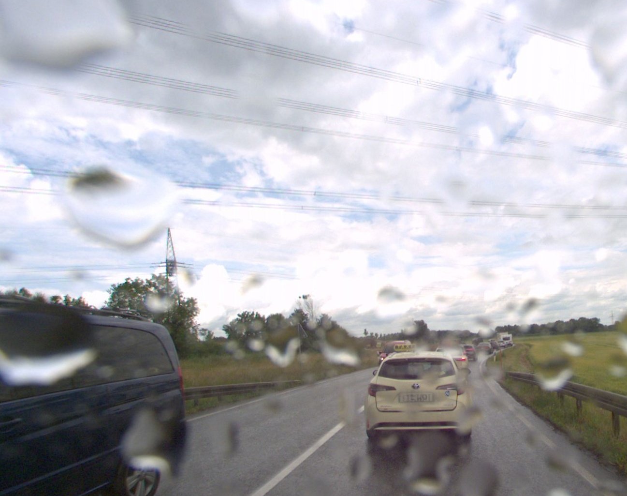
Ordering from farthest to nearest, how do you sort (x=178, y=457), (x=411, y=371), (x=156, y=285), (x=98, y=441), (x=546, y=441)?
(x=156, y=285) > (x=411, y=371) > (x=546, y=441) > (x=178, y=457) > (x=98, y=441)

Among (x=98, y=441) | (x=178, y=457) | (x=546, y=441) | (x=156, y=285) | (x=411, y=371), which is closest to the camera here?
(x=98, y=441)

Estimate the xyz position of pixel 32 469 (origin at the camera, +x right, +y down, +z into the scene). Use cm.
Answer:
(-196, 158, 369)

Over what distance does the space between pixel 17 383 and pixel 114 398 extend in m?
1.11

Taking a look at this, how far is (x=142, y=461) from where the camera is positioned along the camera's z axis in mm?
4831

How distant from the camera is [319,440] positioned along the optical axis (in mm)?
7625

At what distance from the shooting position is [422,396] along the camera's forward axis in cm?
649

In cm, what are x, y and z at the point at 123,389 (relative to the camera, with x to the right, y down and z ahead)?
(-170, 132, 474)

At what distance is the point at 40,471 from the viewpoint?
3.76m

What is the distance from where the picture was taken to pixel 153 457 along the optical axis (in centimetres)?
497

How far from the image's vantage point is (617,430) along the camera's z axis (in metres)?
5.85

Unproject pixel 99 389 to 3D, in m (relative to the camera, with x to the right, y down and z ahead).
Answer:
(-1.80, 1.25, 4.51)

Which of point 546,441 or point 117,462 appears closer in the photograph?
point 117,462

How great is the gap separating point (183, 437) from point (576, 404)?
6964mm

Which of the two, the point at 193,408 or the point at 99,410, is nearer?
the point at 99,410

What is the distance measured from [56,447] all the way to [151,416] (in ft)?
4.18

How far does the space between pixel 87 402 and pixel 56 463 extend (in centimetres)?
55

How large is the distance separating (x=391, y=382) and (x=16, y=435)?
14.6ft

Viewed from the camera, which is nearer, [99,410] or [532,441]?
[99,410]

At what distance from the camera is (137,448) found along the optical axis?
4787mm

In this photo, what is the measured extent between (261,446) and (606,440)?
17.0 ft

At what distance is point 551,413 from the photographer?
26.7 ft

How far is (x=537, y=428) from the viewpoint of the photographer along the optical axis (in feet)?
23.6
